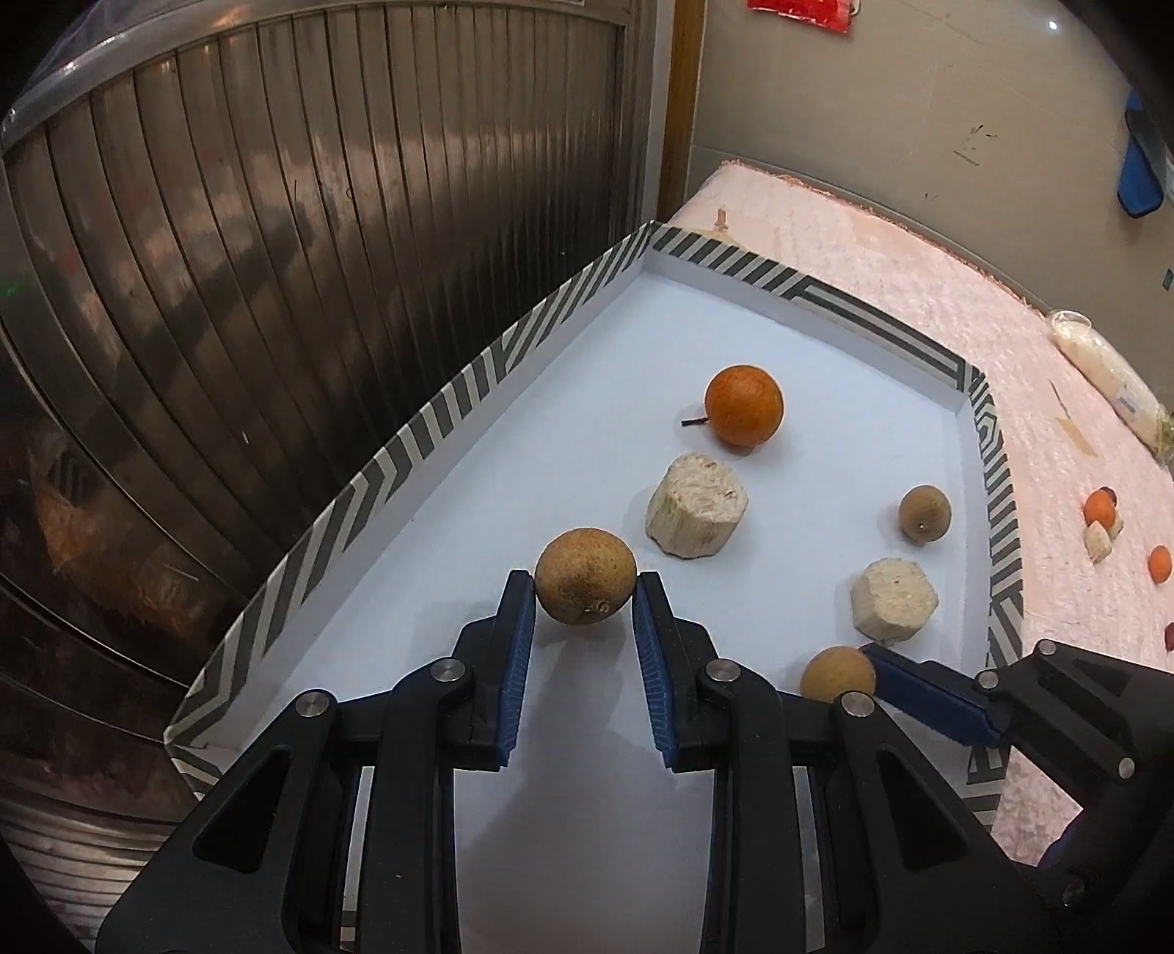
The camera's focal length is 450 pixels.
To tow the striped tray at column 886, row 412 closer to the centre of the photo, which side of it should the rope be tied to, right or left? Left
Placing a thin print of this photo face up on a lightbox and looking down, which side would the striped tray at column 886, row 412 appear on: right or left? Right
